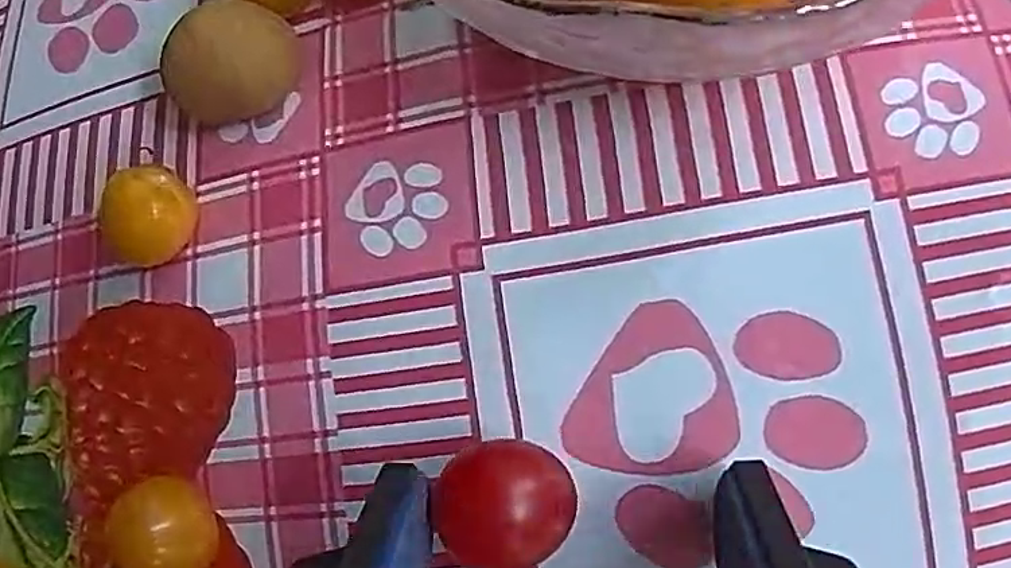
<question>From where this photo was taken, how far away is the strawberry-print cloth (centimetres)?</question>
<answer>Roughly 13.0cm</answer>
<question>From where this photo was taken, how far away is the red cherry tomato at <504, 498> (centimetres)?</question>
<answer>Roughly 11.8cm</answer>
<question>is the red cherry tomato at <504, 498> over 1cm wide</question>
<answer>Yes</answer>
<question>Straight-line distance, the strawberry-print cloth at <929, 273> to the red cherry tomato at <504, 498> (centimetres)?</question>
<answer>Roughly 7.8cm</answer>
